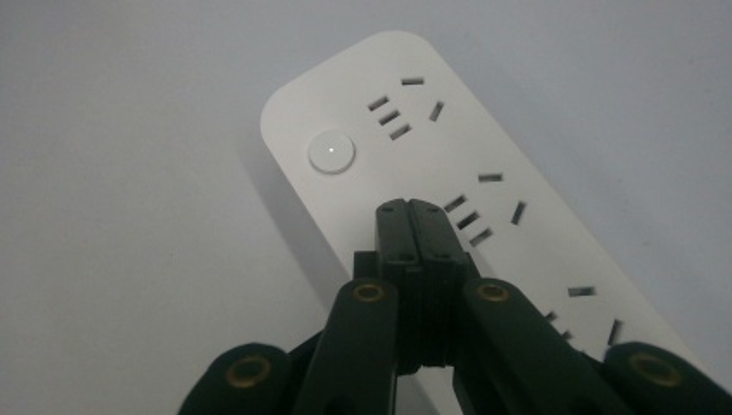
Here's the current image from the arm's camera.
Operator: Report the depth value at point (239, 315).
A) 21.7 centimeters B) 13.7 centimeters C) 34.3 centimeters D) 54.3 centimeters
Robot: B)
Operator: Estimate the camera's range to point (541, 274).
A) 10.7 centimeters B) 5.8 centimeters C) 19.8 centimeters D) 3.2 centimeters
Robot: A)
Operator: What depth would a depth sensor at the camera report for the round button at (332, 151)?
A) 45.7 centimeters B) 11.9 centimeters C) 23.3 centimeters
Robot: B)
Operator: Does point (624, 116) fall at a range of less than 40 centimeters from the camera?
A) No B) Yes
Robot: B)
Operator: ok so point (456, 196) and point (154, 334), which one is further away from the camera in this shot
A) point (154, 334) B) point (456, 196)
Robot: A)
